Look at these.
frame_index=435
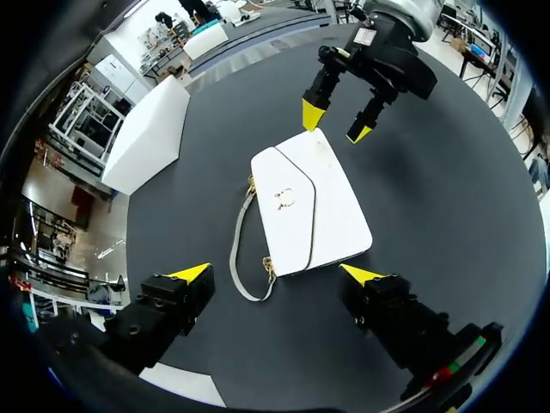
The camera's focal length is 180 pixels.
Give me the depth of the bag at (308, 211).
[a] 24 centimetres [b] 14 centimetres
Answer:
[a]
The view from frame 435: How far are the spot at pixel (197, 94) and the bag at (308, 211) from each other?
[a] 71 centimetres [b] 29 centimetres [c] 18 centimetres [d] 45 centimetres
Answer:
[a]
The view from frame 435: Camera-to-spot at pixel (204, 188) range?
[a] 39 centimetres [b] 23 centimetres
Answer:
[a]
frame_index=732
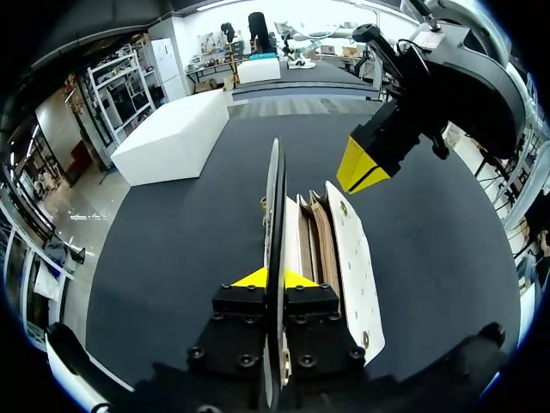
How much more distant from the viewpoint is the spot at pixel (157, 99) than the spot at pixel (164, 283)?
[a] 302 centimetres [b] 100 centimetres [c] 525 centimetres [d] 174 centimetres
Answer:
[a]
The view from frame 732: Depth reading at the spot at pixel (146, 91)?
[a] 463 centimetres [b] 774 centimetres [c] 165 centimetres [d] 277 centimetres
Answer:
[d]
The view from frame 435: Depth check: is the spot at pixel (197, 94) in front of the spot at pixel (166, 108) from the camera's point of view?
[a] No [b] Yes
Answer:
[a]
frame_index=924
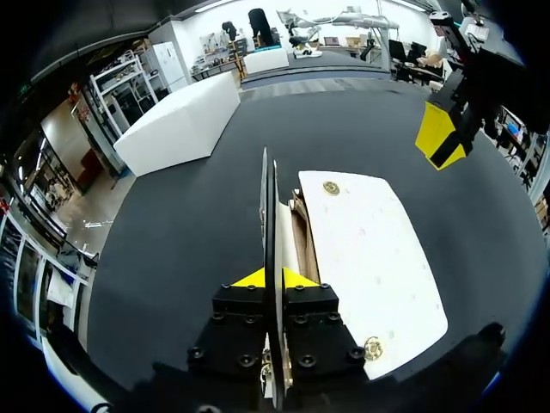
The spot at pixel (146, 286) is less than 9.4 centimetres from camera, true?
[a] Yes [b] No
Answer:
[b]
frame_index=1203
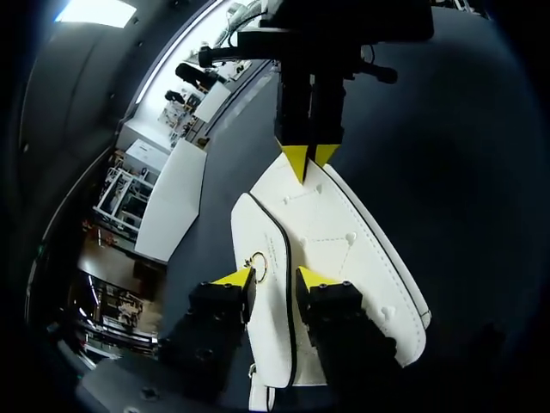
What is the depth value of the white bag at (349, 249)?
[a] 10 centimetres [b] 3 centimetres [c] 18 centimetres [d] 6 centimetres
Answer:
[a]
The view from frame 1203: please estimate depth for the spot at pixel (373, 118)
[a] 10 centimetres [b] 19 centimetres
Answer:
[b]
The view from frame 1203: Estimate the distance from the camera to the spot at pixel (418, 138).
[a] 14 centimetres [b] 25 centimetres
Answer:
[a]
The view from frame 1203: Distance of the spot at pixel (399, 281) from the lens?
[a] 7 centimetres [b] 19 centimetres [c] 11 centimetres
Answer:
[a]
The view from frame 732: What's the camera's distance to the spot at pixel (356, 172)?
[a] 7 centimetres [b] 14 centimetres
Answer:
[b]
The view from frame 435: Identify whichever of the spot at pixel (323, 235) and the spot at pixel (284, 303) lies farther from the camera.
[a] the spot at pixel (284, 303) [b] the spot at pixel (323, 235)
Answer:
[a]
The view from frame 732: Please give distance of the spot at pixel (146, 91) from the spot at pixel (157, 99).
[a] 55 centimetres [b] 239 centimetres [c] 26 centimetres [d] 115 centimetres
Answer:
[a]
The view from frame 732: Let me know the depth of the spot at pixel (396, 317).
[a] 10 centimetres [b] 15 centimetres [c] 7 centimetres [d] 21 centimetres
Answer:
[d]
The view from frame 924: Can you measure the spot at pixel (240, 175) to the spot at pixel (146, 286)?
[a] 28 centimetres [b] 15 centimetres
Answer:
[a]
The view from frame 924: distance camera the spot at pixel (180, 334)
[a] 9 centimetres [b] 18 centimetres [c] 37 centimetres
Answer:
[b]
